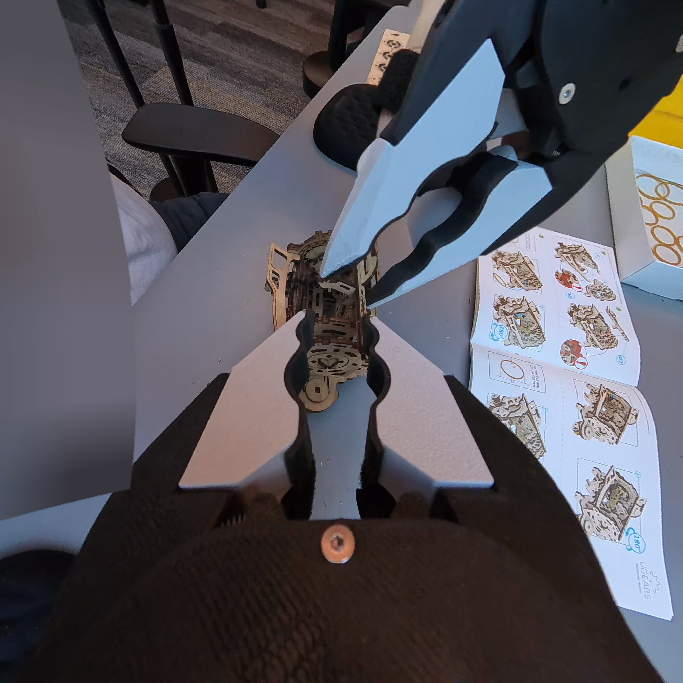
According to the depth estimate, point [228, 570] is 0.047 metres from the camera.
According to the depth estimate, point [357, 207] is 0.124 metres from the camera.
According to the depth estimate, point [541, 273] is 0.270 metres from the camera.
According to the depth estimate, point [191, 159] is 0.449 metres from the camera.
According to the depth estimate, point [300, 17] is 1.796 metres from the camera.
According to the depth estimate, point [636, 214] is 0.283 metres from the camera.
